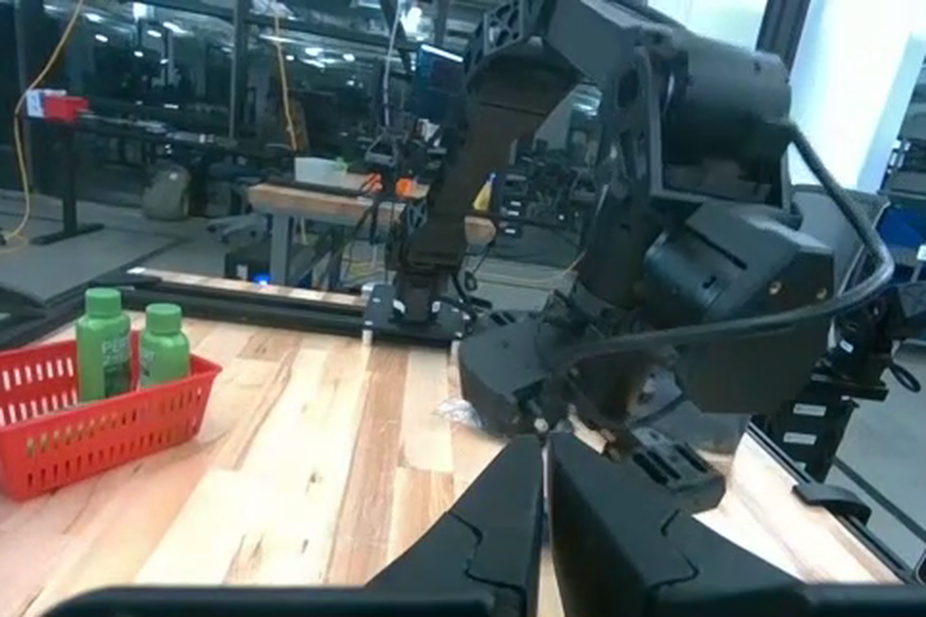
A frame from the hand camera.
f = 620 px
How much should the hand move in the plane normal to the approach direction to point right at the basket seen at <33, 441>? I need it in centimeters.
28.3 cm left / 11.8 cm down
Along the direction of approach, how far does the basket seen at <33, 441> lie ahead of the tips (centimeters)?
22.7 cm
